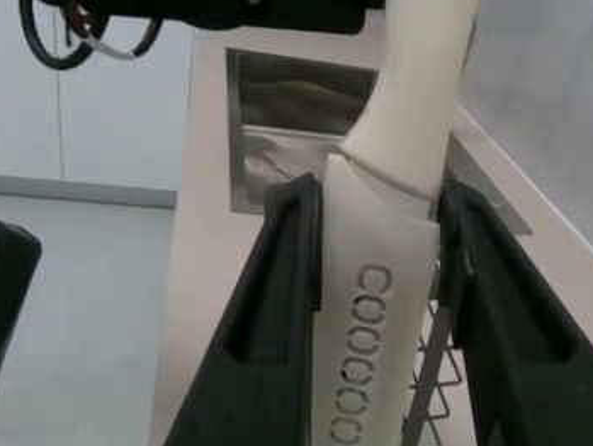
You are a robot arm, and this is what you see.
Pixel (463, 140) — depth? Report lengths in inches. Digits only.
38.3

Tell me how far into the scene pixel (233, 77) sits, measured from the camera. Report lengths in inches. Digits only.
41.4

What depth does the camera see pixel (208, 223) at? Report lengths in inches. Digits only.
25.6

Say how far pixel (167, 404) is from pixel (376, 334). Report lengths in inches. Digits only.
14.2

Please tell me the depth of pixel (214, 74) as seen from the camera. Report lengths in inches. Digits only.
41.6

